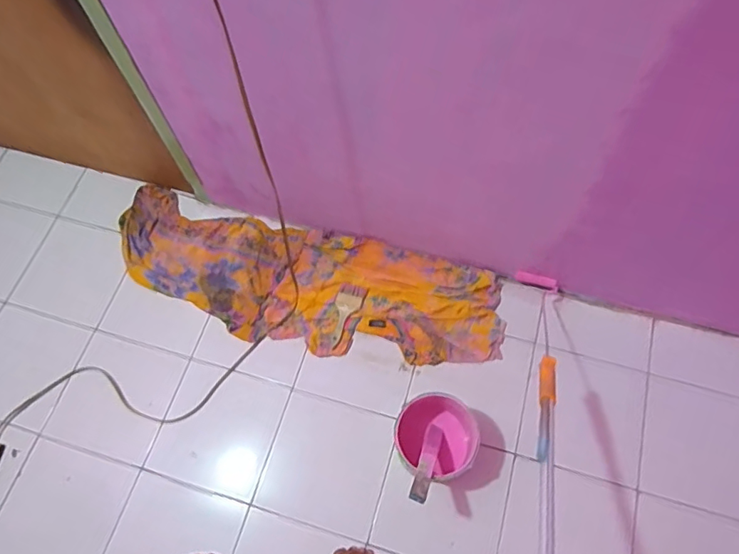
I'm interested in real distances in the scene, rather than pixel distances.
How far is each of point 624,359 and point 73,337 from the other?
58.58 inches

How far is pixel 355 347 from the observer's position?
141.3 cm

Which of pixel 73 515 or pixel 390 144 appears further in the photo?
pixel 73 515

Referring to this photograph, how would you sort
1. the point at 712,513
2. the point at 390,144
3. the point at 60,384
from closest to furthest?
1. the point at 390,144
2. the point at 712,513
3. the point at 60,384

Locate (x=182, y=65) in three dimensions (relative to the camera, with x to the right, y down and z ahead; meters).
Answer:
(-0.365, -0.413, 1.021)

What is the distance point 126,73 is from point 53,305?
0.72 metres

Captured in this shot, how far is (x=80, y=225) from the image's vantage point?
157.1 centimetres

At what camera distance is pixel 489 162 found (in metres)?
1.15

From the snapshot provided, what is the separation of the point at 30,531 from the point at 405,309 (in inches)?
41.98

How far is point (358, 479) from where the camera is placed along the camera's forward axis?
1.28m

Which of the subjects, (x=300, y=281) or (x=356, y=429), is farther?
(x=300, y=281)

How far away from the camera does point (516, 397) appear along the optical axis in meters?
1.33

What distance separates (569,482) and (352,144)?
0.94 metres

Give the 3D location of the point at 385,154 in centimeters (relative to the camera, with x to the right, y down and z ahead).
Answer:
(3.6, -27.2, 115.6)

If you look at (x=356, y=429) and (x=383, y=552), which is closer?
(x=383, y=552)

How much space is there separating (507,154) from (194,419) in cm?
100.0

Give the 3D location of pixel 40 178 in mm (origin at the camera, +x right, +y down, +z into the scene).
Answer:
(-1046, -314, 1665)

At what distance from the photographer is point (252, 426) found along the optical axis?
1345mm

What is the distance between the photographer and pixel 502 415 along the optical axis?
1.32m

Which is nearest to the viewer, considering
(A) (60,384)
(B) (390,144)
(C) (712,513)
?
(B) (390,144)

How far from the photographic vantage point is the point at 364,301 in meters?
1.45

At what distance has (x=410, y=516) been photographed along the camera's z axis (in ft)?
4.09

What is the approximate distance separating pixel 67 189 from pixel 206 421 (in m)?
0.93
